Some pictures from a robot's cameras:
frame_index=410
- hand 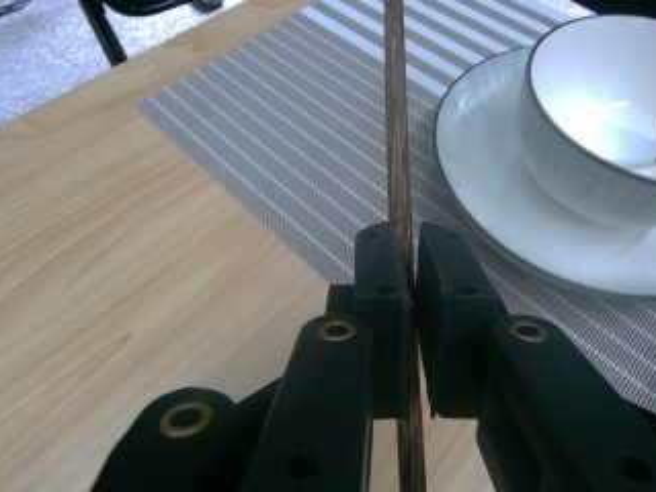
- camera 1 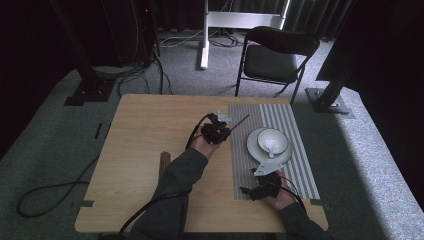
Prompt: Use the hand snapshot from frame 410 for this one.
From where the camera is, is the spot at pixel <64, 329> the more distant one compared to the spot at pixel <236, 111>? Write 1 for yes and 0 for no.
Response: 0

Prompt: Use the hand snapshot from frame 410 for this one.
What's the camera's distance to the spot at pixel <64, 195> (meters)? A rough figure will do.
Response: 0.27 m

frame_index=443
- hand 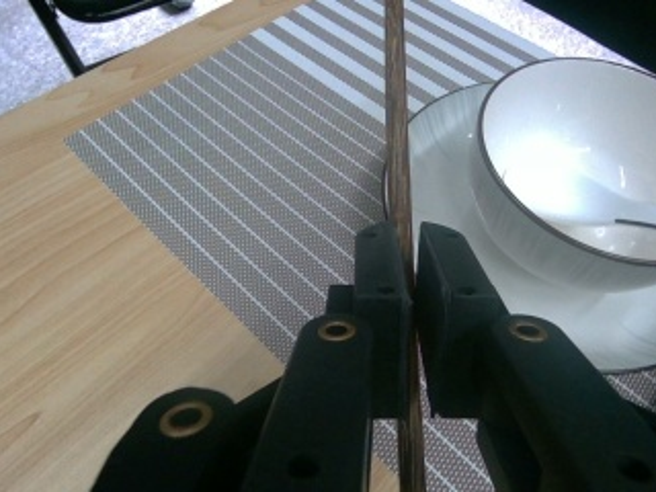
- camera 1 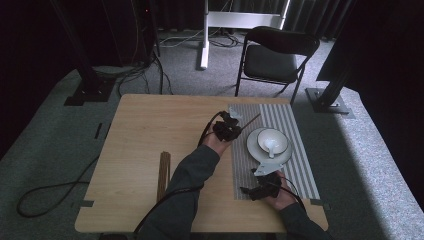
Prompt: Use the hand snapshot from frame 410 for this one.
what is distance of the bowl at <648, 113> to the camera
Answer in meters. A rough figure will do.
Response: 0.22 m

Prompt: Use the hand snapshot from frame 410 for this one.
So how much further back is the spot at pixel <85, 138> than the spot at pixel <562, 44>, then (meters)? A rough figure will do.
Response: 0.08 m

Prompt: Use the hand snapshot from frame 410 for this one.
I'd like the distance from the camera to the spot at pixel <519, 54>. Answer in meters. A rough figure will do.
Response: 0.27 m

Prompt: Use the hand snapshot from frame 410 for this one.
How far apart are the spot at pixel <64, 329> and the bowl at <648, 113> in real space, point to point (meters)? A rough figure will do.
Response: 0.32 m

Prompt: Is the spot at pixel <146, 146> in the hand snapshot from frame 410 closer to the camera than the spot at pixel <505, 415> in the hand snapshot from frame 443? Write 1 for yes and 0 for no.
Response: 0

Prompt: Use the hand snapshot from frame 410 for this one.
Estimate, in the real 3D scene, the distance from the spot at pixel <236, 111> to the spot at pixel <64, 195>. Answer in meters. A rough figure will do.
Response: 0.12 m

